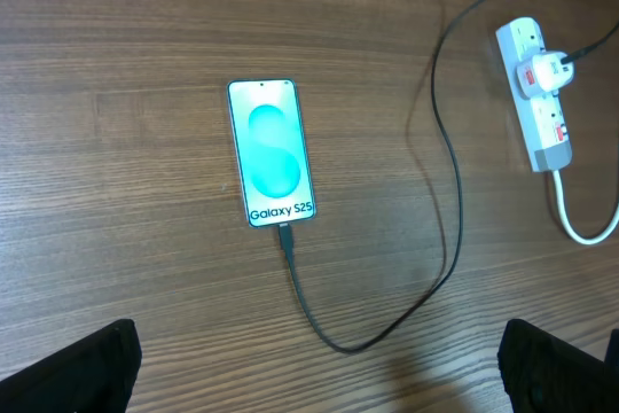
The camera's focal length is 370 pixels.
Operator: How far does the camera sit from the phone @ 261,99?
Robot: 37.3 cm
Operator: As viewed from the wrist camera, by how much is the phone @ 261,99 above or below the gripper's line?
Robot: Up by 0.6 cm
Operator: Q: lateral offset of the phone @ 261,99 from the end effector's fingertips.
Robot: Left by 6.1 cm
